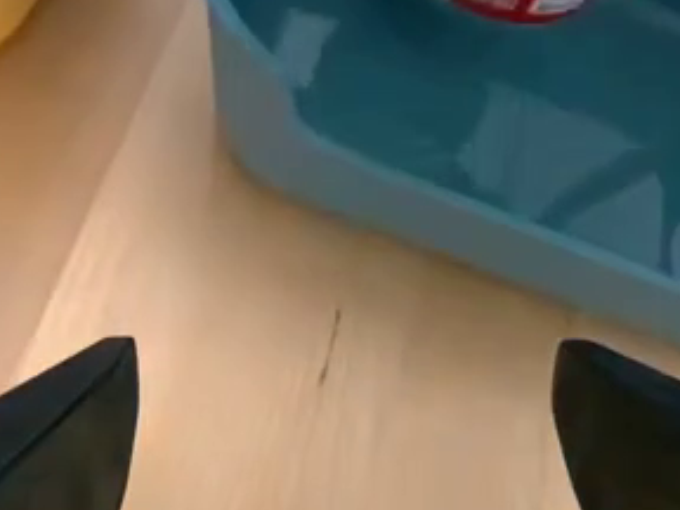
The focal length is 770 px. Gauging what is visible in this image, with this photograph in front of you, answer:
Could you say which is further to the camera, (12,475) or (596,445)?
(596,445)

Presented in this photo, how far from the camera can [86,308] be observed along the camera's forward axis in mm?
195

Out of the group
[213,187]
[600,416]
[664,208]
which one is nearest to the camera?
[600,416]

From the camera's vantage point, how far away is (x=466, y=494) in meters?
0.20

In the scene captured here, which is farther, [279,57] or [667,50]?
[667,50]

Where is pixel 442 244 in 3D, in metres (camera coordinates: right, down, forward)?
(0.027, -0.003, 0.208)

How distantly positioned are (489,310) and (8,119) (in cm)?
14.8

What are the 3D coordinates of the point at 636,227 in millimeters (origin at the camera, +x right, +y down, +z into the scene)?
(89, -8, 243)

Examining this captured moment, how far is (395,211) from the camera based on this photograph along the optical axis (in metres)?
0.20

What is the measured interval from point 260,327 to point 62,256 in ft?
0.19

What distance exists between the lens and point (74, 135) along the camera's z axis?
210 millimetres

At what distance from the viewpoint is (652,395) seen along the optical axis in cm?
8.7

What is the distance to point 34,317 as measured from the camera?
19.1 centimetres

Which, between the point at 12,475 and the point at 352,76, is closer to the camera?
the point at 12,475

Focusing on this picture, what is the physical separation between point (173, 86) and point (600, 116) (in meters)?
0.14

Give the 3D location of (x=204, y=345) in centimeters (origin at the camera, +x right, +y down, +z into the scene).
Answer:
(-3.6, 2.4, 20.0)

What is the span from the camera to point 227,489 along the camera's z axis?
0.19 metres

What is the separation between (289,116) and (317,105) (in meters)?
0.07

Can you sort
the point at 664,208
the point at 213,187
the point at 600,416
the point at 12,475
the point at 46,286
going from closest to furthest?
the point at 12,475 < the point at 600,416 < the point at 46,286 < the point at 213,187 < the point at 664,208

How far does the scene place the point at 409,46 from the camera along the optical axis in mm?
246

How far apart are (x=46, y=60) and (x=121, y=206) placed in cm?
5.2

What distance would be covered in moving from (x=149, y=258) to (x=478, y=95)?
116 millimetres

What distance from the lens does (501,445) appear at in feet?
0.70
